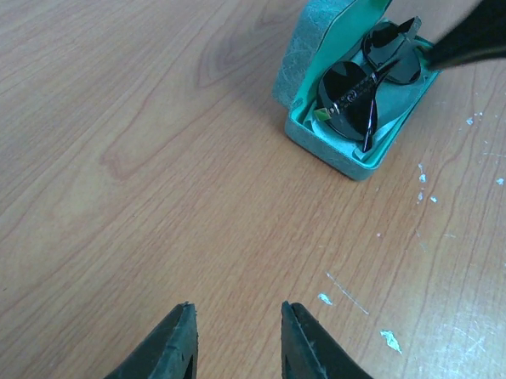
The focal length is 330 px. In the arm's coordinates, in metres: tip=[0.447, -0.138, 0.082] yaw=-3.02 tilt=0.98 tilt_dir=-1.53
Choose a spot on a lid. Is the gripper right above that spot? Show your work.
Lid: pixel (342, 15)
Going straight down, the gripper lands at: (221, 355)
Error right in the image ≈ 0.050 m
Error up in the image ≈ 0.144 m
Image right, in the arm's axes = (cos(yaw), sin(yaw)) = (cos(-3.02), sin(-3.02)) = (-0.993, -0.121)
Image up, in the arm's axes = (-sin(yaw), cos(yaw)) = (0.121, -0.993)
Move = error right * image right + error up * image up = 0.050 * (-0.993, -0.121) + 0.144 * (0.121, -0.993) = (-0.032, -0.149) m
Target = tip + move = (0.447, -0.138) + (-0.032, -0.149) = (0.415, -0.287) m
Distance to move = sqrt((-0.032)^2 + (-0.149)^2) = 0.152 m
Lined up (within 0.02 m)? 0.152 >= 0.02, so no
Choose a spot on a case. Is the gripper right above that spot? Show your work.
Case: pixel (315, 40)
Going straight down, the gripper lands at: (221, 355)
Error right in the image ≈ 0.039 m
Error up in the image ≈ 0.135 m
Image right, in the arm's axes = (cos(yaw), sin(yaw)) = (cos(-3.02), sin(-3.02)) = (-0.993, -0.121)
Image up, in the arm's axes = (-sin(yaw), cos(yaw)) = (0.121, -0.993)
Move = error right * image right + error up * image up = 0.039 * (-0.993, -0.121) + 0.135 * (0.121, -0.993) = (-0.022, -0.139) m
Target = tip + move = (0.447, -0.138) + (-0.022, -0.139) = (0.425, -0.277) m
Distance to move = sqrt((-0.022)^2 + (-0.139)^2) = 0.141 m
Lined up (within 0.02 m)? 0.141 >= 0.02, so no
